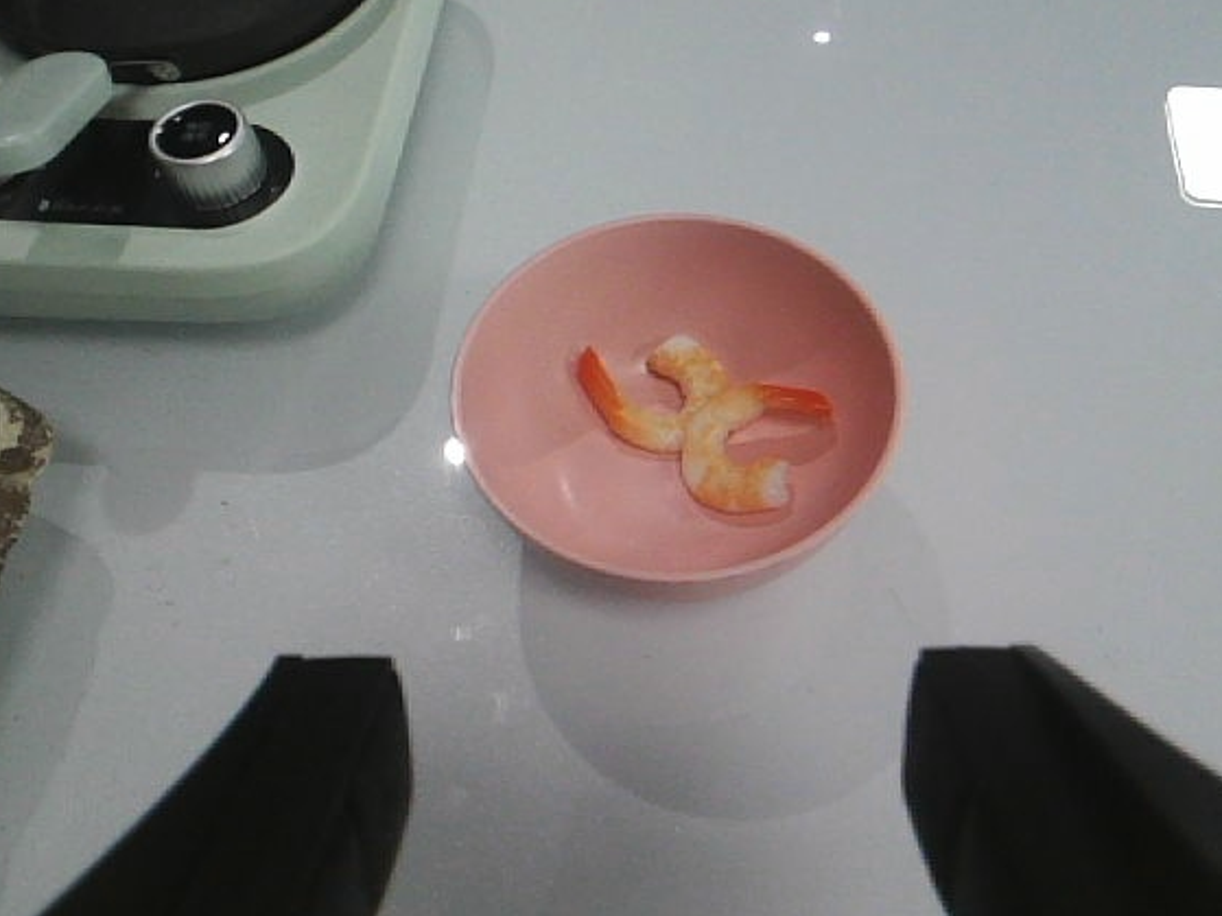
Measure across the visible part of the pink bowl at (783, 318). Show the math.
Actual size ≈ 13.1 cm
Opposite edges: (453, 398), (899, 398)
Apparent size = 899 - 453 = 446 px
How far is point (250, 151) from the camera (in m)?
0.36
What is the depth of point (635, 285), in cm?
36.5
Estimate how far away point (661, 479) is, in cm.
35.8
